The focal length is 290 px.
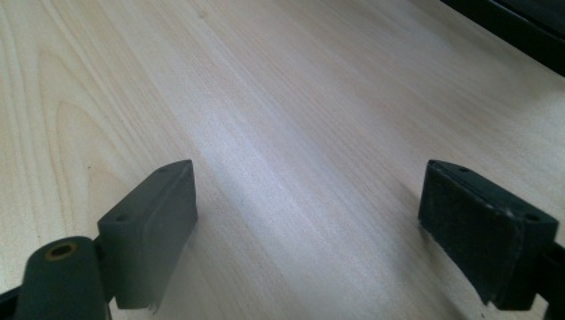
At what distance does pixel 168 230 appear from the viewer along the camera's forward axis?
2.83 inches

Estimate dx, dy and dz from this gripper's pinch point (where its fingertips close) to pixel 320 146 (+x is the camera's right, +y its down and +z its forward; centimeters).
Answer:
(0.7, -1.4, 0.4)

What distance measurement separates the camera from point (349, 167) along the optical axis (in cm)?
11.2

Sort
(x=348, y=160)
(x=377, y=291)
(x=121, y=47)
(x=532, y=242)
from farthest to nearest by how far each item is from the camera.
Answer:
1. (x=121, y=47)
2. (x=348, y=160)
3. (x=377, y=291)
4. (x=532, y=242)

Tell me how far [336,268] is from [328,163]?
0.039 meters

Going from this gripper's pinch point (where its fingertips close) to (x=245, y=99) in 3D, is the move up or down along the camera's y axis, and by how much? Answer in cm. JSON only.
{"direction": "up", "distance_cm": 3.6}

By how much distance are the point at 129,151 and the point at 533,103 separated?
17.3cm

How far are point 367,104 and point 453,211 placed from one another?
64 millimetres

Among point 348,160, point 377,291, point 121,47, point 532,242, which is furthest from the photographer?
point 121,47

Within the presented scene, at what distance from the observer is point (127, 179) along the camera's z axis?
0.363 ft

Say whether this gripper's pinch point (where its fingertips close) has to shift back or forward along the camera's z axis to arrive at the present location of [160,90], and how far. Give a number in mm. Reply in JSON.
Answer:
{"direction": "forward", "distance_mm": 20}

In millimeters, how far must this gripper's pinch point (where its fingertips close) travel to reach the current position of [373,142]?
33

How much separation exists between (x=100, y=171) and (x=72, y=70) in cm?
6.3

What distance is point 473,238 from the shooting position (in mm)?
70

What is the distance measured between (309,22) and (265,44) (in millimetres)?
29

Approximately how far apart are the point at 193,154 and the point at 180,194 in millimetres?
39

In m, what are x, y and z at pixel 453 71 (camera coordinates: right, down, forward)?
(0.081, -0.042, 0.135)

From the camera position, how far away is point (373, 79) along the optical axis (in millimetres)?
134

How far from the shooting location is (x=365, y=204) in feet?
0.342

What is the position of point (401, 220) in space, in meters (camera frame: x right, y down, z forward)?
(0.042, 0.021, 0.101)

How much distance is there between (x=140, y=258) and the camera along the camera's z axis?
60 mm

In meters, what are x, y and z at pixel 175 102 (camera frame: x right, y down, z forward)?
(-0.047, -0.026, 0.129)

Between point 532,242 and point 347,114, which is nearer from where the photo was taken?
point 532,242

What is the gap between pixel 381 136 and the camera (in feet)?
0.388

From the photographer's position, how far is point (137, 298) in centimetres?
6.4

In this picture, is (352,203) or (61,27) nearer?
(352,203)
